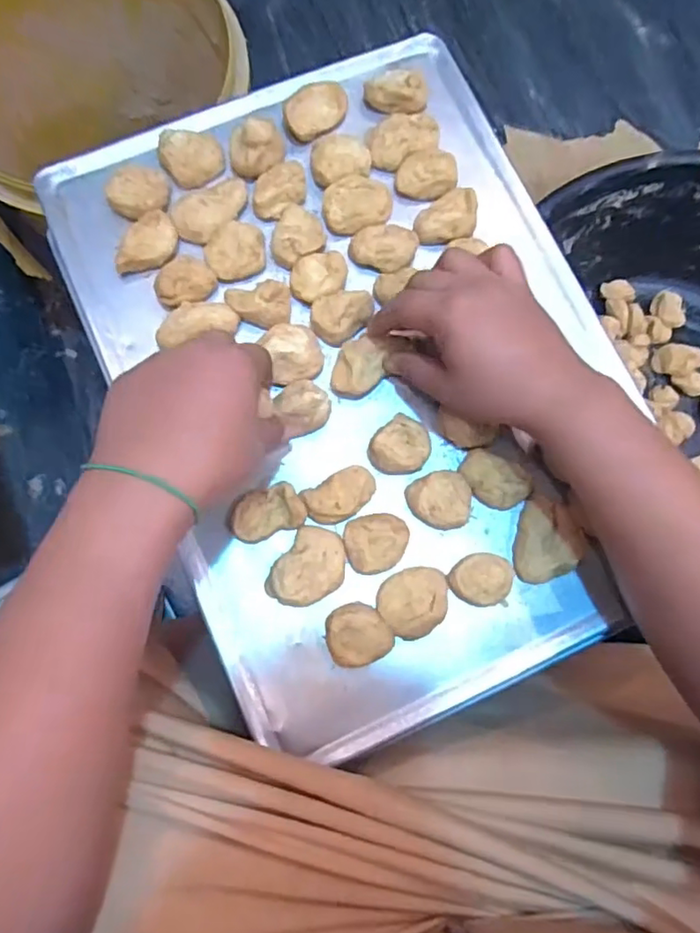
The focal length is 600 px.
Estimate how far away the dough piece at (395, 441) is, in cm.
39.4
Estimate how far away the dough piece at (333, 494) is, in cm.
38.6
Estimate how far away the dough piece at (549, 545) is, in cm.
38.8
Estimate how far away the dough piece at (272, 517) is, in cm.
38.0
